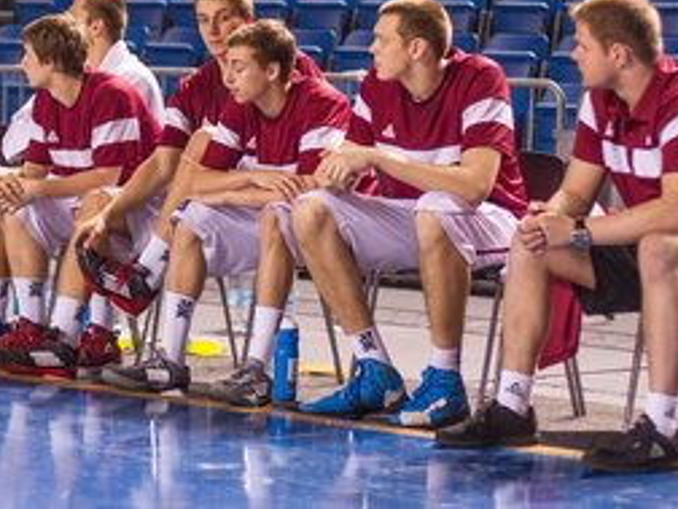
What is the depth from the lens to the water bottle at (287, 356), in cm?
647.3
